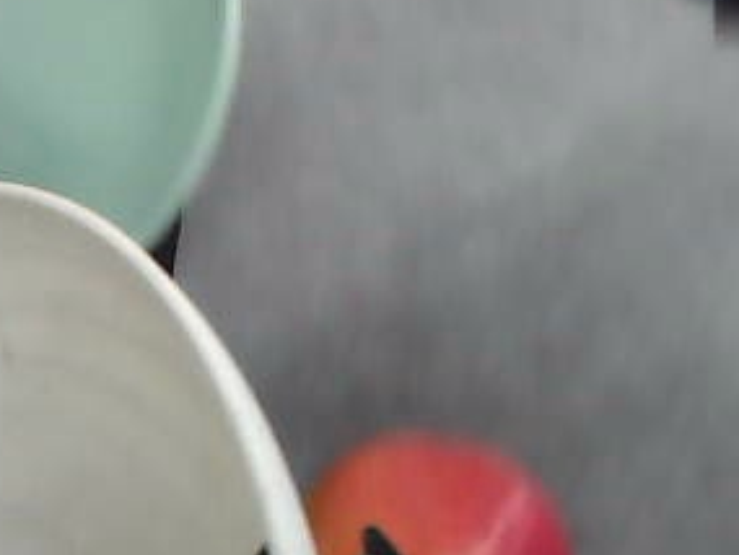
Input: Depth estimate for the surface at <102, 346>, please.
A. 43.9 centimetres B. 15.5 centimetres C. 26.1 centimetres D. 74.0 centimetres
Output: B
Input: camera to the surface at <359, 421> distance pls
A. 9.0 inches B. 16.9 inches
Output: B
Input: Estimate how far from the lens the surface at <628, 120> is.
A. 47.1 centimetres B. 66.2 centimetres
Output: B
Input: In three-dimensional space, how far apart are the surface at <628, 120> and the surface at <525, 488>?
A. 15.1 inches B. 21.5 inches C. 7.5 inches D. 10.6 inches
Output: A
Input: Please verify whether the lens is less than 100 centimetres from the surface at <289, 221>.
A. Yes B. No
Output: A
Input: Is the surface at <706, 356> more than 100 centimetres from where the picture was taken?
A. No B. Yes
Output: A
